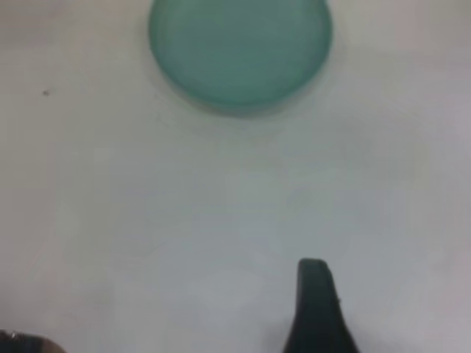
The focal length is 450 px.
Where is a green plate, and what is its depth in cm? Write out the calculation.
Pixel: (232, 53)
Opposite edges: (153, 53), (327, 53)
Size in the image = 327 − 153 = 174 px
Real size ≈ 19.1 cm
Distance = focal length × real size ÷ size in the image = 450 × 19.1 ÷ 174 = 49.4 cm
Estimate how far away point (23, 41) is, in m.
0.520
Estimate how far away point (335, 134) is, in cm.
47.6
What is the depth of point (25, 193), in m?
0.461
